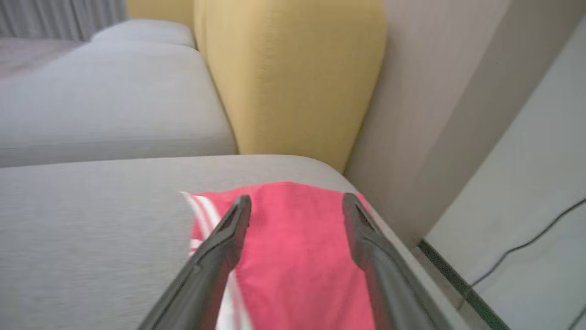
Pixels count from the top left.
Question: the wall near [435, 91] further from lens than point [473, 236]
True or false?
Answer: false

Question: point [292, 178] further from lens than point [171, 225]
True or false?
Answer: true

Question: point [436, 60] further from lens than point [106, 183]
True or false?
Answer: true

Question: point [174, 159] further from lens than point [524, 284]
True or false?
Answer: false

